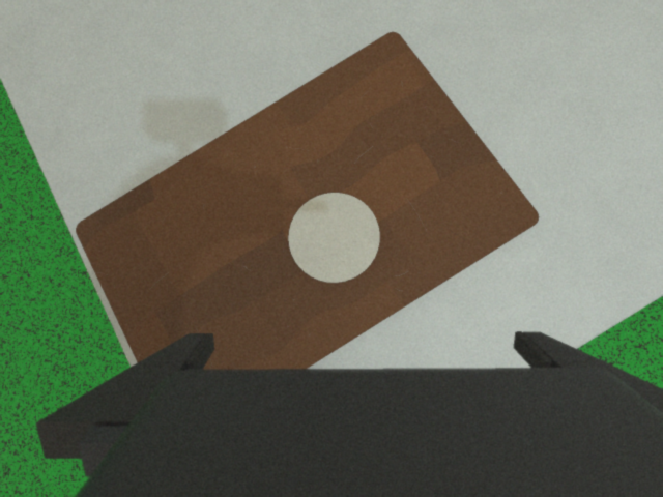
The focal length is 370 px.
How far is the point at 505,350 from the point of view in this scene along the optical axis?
35.4 cm

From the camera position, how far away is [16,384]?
1.21 meters

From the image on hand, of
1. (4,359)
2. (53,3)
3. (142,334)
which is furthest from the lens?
(4,359)

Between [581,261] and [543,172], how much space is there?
0.10 metres

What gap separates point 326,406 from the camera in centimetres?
5.7

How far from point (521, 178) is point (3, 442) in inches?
64.42

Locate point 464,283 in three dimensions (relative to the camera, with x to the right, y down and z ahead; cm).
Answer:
(13.4, 3.5, 36.8)

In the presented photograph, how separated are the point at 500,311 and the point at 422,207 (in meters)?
0.13

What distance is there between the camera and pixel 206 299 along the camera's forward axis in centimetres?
38.5

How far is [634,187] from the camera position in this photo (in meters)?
0.37

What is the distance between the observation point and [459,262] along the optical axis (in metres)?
0.37

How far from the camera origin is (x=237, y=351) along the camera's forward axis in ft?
1.23

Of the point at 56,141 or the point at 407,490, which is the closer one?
the point at 407,490

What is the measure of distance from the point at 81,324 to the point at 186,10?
1.15 meters

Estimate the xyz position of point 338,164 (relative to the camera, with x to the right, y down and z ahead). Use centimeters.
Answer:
(0.7, -9.2, 39.9)

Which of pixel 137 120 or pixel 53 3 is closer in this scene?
pixel 137 120

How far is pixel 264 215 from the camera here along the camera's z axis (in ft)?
1.30
